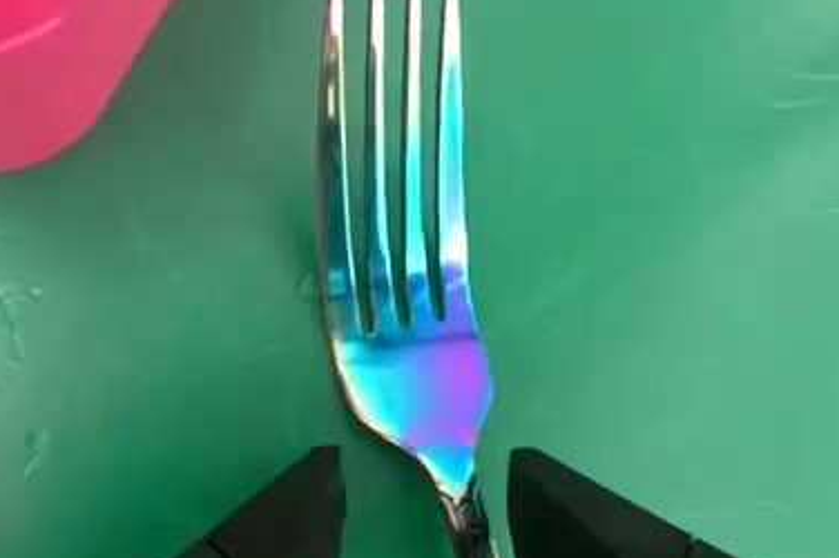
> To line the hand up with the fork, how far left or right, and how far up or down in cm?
Left: 0.3 cm, up: 2.3 cm.
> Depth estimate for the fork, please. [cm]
9.6 cm.
